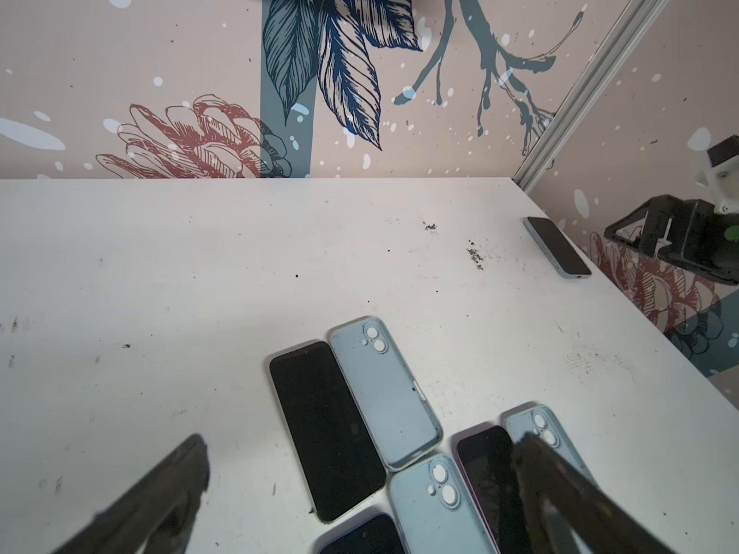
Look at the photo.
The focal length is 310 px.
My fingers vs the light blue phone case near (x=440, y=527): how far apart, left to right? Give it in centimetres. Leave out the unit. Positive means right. 7.4
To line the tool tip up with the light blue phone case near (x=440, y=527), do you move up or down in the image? down
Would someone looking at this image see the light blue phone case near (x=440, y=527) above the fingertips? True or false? false
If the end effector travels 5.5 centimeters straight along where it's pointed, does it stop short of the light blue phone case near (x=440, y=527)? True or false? true
